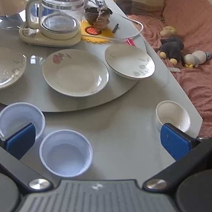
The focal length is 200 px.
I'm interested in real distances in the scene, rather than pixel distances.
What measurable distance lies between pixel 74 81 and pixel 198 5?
1679mm

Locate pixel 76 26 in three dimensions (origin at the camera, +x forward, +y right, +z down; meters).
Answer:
(0.673, -0.104, -0.283)

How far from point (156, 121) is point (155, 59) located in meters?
0.350

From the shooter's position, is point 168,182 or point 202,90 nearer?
point 168,182

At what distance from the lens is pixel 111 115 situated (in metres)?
0.574

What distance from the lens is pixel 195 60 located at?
146.0cm

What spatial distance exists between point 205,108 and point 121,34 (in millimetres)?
772

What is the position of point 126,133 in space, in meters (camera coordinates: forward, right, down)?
(0.548, 0.056, 0.077)

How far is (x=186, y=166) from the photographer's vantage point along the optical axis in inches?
2.91

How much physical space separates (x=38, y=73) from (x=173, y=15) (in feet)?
5.725

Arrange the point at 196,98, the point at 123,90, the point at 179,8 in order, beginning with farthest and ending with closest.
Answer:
the point at 179,8 > the point at 196,98 > the point at 123,90

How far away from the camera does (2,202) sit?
0.166 ft

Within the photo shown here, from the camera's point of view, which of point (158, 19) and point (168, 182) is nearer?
point (168, 182)

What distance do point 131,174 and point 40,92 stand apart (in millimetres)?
331

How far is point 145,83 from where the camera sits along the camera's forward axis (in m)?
0.697

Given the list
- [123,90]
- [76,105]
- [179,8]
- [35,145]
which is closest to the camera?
[35,145]

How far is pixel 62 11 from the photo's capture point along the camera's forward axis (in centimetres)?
56.5

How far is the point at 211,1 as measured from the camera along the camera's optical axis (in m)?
1.596

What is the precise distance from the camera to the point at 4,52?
57.6cm

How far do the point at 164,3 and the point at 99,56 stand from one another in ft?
5.387

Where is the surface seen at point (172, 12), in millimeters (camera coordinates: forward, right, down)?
(1835, 702, -949)

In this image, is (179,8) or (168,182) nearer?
(168,182)

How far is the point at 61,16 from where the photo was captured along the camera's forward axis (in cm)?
58.9
